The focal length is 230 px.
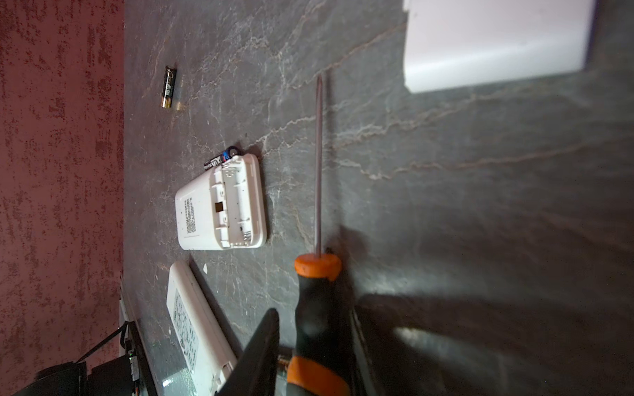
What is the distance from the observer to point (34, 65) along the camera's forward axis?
1.510 feet

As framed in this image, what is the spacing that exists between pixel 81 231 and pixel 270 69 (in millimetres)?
712

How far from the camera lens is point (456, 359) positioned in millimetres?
75

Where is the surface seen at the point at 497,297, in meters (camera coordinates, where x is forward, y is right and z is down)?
(0.067, 0.050, 0.026)

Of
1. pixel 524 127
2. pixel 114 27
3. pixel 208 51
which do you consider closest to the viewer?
pixel 524 127

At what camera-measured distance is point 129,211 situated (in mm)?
498

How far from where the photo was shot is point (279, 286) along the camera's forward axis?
136 millimetres

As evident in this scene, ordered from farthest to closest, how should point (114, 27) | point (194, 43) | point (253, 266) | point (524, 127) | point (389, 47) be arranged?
point (114, 27), point (194, 43), point (253, 266), point (389, 47), point (524, 127)

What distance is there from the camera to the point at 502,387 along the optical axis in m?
0.07

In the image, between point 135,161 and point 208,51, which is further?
point 135,161

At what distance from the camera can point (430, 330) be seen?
0.08 meters

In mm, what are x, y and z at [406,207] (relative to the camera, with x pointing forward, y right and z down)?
(83, 31, 3)

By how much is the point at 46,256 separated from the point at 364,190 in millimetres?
783

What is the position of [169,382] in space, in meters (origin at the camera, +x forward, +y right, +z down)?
(0.309, -0.192, 0.224)

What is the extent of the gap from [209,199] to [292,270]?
0.07 meters

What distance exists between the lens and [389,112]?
0.281ft

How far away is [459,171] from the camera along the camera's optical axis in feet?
0.23

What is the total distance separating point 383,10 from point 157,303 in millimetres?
421

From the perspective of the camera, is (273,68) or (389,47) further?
(273,68)

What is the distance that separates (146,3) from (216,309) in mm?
435

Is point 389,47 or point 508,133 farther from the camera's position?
point 389,47

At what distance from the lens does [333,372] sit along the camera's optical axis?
0.291 feet
